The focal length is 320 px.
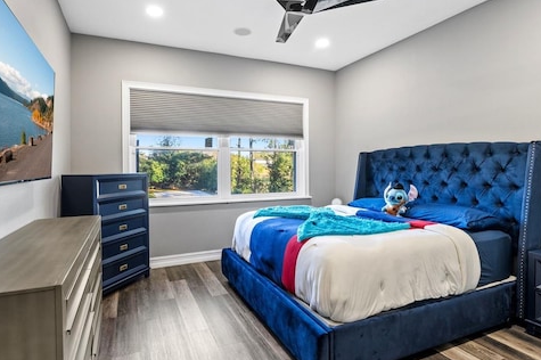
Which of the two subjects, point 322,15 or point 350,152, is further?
point 350,152

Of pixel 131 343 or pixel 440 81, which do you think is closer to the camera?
pixel 131 343

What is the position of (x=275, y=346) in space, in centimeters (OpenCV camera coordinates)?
(3, 113, 221)

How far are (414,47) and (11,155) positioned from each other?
3823mm

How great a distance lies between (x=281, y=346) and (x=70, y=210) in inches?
84.4

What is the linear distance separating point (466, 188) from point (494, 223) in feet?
1.58

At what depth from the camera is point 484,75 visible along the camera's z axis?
2.93 meters

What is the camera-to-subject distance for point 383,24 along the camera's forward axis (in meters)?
3.31

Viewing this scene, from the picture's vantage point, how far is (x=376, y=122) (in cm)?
417

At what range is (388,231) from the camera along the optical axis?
7.46ft

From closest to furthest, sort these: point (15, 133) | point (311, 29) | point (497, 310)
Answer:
point (15, 133)
point (497, 310)
point (311, 29)

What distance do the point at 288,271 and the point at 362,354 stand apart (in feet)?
2.03

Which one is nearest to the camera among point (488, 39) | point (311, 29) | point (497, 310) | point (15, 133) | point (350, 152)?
point (15, 133)

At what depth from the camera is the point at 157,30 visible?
11.0ft

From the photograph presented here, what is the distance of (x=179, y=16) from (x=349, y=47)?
2077mm

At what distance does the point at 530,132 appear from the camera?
2.64m

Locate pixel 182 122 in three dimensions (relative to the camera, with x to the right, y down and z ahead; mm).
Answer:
(-1091, -721, 3904)

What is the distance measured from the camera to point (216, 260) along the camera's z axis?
4.13m

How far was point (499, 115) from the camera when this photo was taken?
2838 mm

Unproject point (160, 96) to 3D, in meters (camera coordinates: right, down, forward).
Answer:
(-1.34, -1.02, 3.79)

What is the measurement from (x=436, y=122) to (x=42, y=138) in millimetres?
3512

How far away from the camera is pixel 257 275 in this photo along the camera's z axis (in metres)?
2.58

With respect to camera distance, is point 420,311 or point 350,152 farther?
point 350,152
